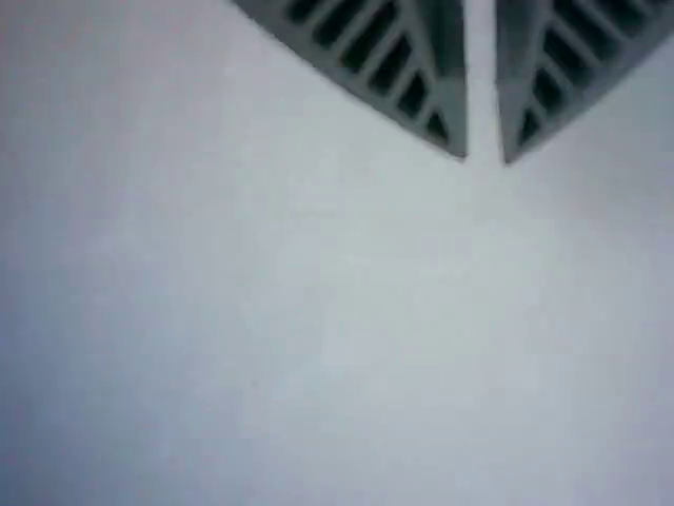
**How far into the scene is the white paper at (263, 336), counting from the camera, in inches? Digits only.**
8.2

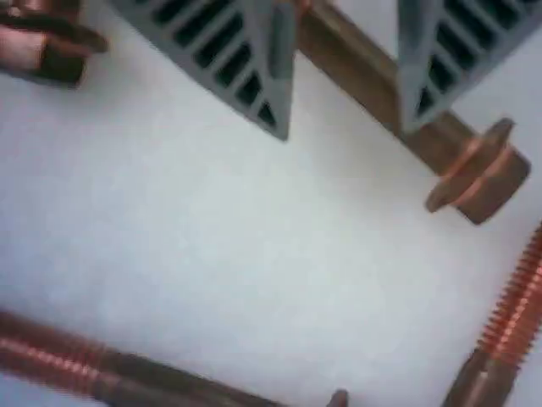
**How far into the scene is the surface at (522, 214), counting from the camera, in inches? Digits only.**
6.7

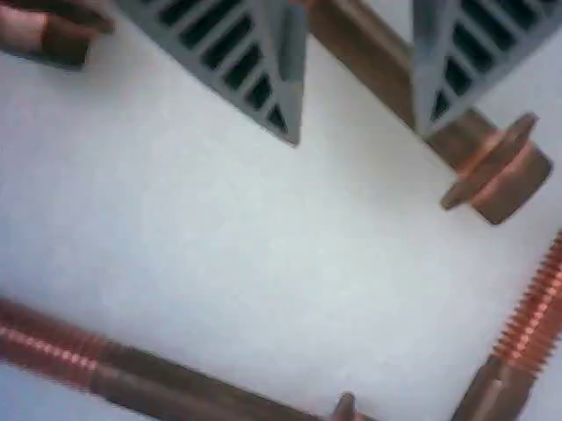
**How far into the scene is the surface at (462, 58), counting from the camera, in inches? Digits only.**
3.4

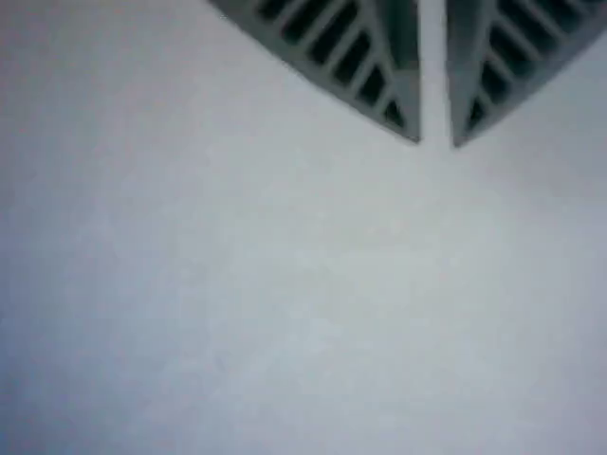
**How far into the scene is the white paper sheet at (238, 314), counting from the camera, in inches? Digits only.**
8.1

